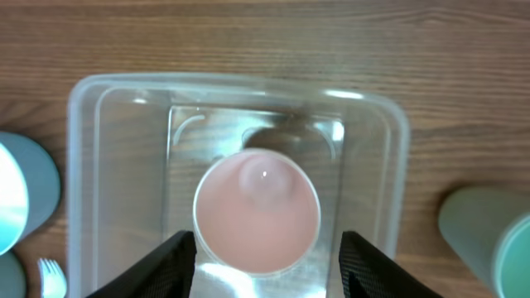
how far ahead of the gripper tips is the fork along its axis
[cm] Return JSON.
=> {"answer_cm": 12.4}
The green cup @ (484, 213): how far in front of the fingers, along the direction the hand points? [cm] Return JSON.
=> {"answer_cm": 6.9}
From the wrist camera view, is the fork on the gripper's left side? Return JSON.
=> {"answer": true}
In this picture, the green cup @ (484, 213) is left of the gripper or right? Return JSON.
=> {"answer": "right"}
